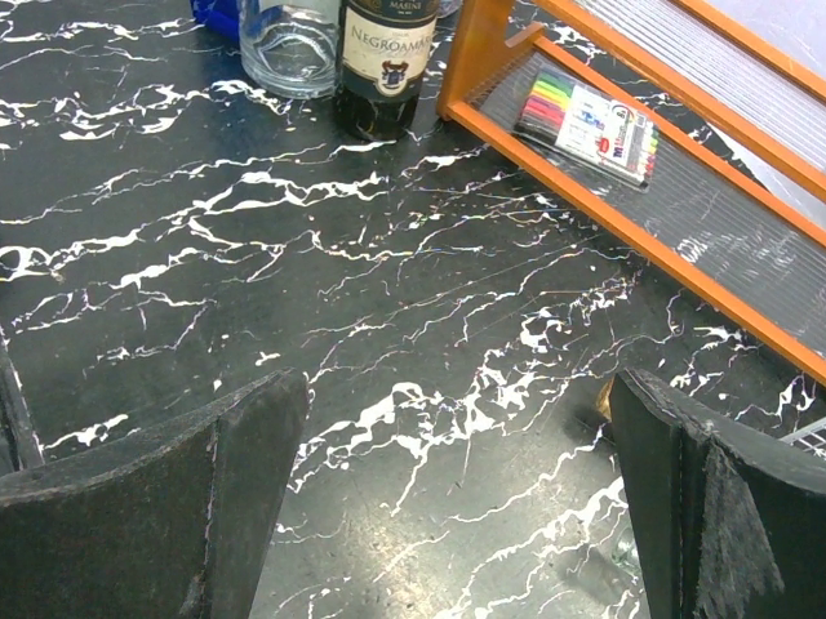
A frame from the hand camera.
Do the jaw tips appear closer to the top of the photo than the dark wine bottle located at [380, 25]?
no
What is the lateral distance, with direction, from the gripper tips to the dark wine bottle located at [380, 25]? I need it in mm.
left by 67
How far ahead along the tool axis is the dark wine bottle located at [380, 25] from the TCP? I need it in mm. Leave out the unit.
339
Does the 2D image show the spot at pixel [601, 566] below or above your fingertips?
below
